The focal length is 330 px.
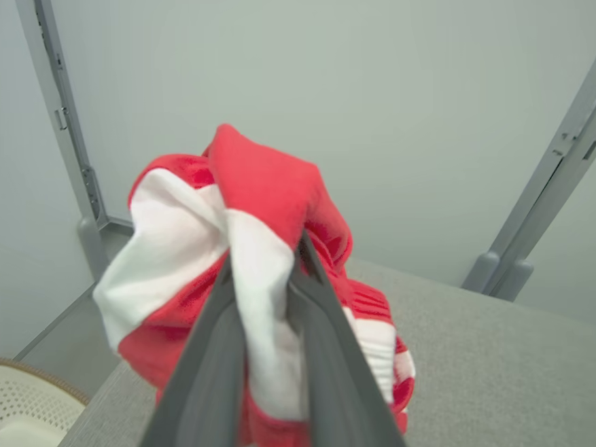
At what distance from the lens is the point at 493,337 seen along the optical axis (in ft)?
1.294

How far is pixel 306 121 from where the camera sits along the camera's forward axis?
63.4cm

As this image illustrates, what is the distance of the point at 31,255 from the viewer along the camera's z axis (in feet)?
1.755

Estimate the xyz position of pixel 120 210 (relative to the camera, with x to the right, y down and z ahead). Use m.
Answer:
(-0.480, -0.034, 0.853)

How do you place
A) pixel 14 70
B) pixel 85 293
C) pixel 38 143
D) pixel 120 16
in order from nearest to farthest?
pixel 14 70 → pixel 38 143 → pixel 120 16 → pixel 85 293

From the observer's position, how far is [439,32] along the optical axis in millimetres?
520

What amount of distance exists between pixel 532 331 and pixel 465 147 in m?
0.321

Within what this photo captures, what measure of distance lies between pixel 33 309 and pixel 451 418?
681mm

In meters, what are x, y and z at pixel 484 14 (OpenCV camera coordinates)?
(0.271, -0.305, 0.497)

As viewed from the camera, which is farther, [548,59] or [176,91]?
[176,91]

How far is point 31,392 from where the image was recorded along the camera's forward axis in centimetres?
51.1

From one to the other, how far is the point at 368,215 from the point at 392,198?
0.195 ft

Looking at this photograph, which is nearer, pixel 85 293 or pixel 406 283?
pixel 406 283

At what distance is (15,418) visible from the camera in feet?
1.662

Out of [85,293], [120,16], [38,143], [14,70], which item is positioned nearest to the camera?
[14,70]

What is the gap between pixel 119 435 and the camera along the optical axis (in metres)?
0.261

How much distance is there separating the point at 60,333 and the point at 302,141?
63.9 centimetres

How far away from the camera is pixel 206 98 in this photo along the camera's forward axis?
2.110 ft

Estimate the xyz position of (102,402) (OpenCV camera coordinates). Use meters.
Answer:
(-0.180, 0.166, 0.287)

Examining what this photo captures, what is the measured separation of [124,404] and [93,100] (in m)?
0.670

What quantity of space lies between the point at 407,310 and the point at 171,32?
60.9cm

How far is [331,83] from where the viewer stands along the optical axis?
1.929 feet

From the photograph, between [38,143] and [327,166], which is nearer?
[38,143]
